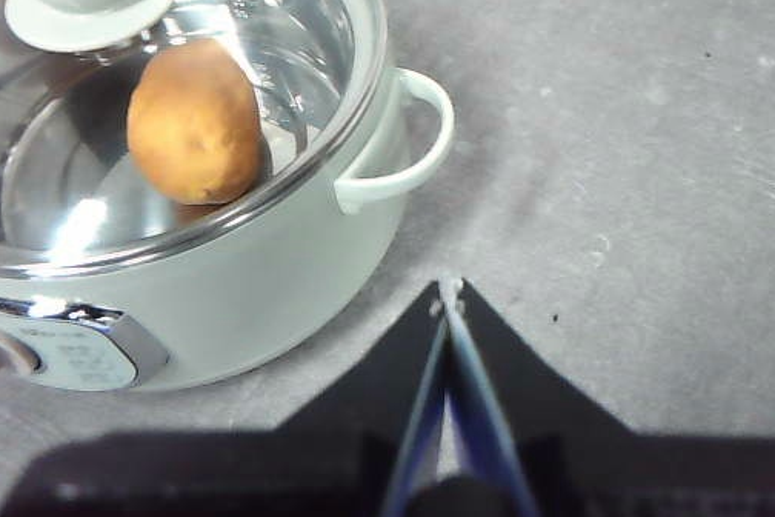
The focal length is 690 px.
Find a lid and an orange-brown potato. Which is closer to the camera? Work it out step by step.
Lid: at (48, 197), depth ≈ 38.5 cm
Orange-brown potato: at (192, 120), depth ≈ 33.3 cm
Comparison: 33.3 < 38.5
Answer: orange-brown potato
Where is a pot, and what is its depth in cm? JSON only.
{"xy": [89, 282], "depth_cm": 25.5}
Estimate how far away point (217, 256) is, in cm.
26.8
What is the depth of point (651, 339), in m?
0.37
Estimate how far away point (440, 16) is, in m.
0.53
